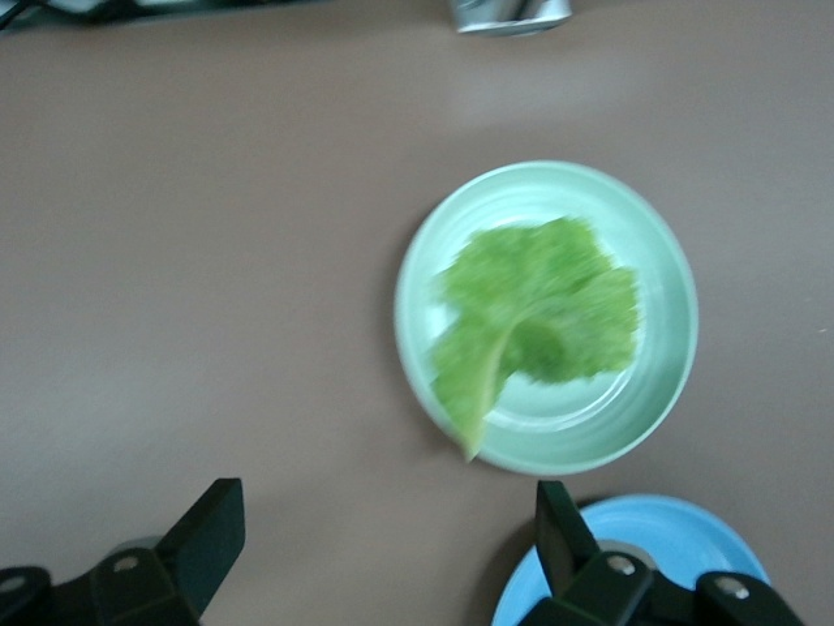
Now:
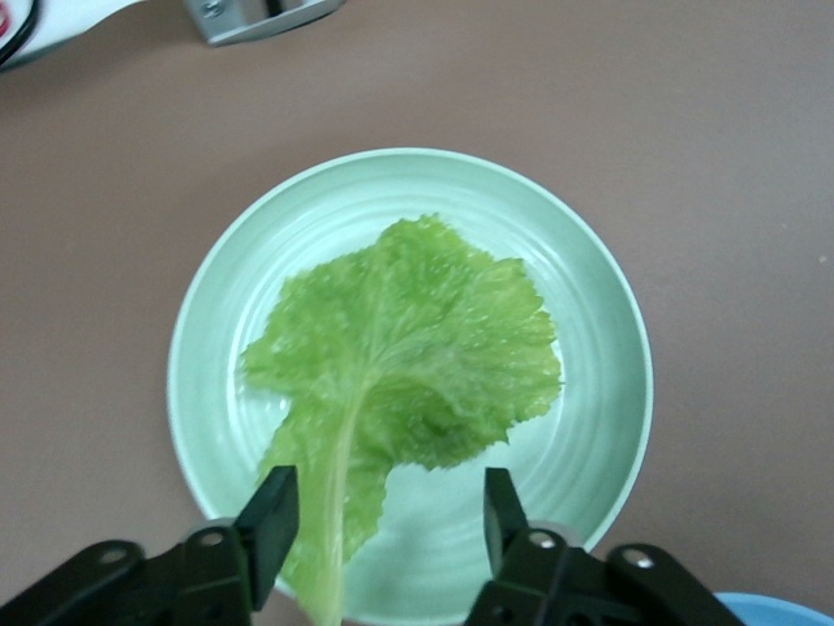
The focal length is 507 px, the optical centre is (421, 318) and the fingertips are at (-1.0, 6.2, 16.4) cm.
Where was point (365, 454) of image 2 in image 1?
[503, 361]
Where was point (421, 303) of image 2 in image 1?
[561, 277]
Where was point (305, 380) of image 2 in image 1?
[476, 303]
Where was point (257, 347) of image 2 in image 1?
[447, 272]
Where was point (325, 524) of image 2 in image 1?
[478, 395]
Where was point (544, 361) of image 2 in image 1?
[625, 341]
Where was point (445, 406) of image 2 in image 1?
[558, 349]
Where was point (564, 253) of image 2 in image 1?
[661, 272]
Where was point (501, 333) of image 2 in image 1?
[606, 314]
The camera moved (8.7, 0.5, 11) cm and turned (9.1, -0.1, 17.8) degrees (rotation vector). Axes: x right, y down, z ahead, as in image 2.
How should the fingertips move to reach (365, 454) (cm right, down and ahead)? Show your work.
Match in image 1: (503, 361)
Lens distortion: small
Corrected for the turn = (503, 361) rotated by (-9.1, 0.1, -17.8) degrees = (528, 414)
Parallax in x = 528 − 365 = 163 px
Pixels from centre = 528 − 421 = 107 px
Depth = (focal length × move right − pixels from centre × move ahead) ÷ parallax = (507 × 8.7 − 107 × 11) ÷ 163 = (4410.9 − 1177) ÷ 163 = 3233.9 ÷ 163 = 19.8 cm
Right of the camera = (x − centre x) × depth ÷ focal length = (365 − 421) × 19.8 ÷ 507 = -2.2 cm
Down from the camera = (y − centre y) × depth ÷ focal length = (454 − 318) × 19.8 ÷ 507 = 5.3 cm
Offset = (right, down, depth) − fingertips = (-2.2, 5.3, 19.8) − (-1.0, 6.2, 16.4) = (-1.2, -0.9, 3.4) cm
Is that point where the fingertips would close? no
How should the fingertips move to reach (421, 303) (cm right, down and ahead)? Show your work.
Match in image 1: (561, 277)
Lens distortion: small
Corrected for the turn = (561, 277) rotated by (-9.1, 0.1, -17.8) degrees = (554, 316)
Parallax in x = 554 − 421 = 133 px
Pixels from centre = 554 − 421 = 133 px
Depth = (focal length × move right − pixels from centre × move ahead) ÷ parallax = (507 × 8.7 − 133 × 11) ÷ 133 = (4410.9 − 1463) ÷ 133 = 2947.9 ÷ 133 = 22.2 cm
Right of the camera = (x − centre x) × depth ÷ focal length = (421 − 421) × 22.2 ÷ 507 = 0.0 cm
Down from the camera = (y − centre y) × depth ÷ focal length = (303 − 318) × 22.2 ÷ 507 = -0.7 cm
Offset = (right, down, depth) − fingertips = (0.0, -0.7, 22.2) − (-1.0, 6.2, 16.4) = (1.0, -6.9, 5.8) cm
Is that point where the fingertips would close? no
